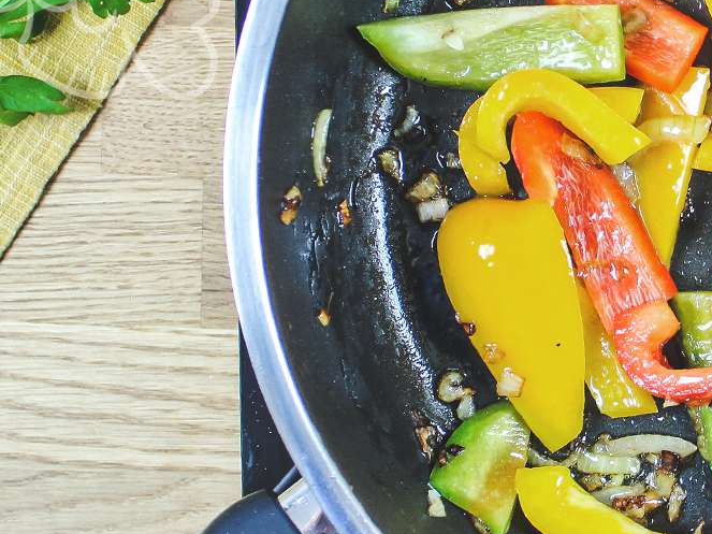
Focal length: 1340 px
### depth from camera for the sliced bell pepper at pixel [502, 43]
about 13.6 inches

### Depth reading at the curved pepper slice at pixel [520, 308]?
about 13.4 inches

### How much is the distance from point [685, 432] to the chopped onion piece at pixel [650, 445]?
about 0.4 inches

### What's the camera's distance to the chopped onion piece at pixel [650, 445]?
about 14.0 inches

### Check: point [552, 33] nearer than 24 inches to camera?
yes

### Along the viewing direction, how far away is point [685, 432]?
about 14.1 inches

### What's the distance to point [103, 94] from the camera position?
about 13.6 inches

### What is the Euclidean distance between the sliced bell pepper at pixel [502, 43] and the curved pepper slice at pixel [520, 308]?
about 2.7 inches

